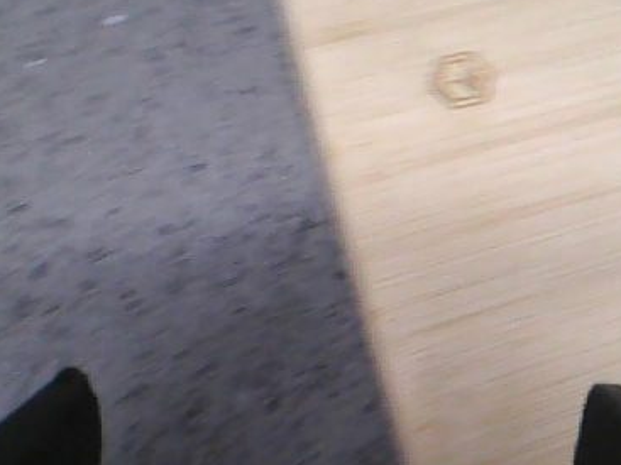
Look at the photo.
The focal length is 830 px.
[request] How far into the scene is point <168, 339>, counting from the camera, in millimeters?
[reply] 210 mm
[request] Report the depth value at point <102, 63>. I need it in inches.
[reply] 9.1 in
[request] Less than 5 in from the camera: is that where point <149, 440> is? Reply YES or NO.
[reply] NO
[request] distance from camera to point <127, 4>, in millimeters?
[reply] 237 mm
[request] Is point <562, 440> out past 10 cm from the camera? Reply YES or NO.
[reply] YES
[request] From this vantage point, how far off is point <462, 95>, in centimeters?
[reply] 21.6 cm
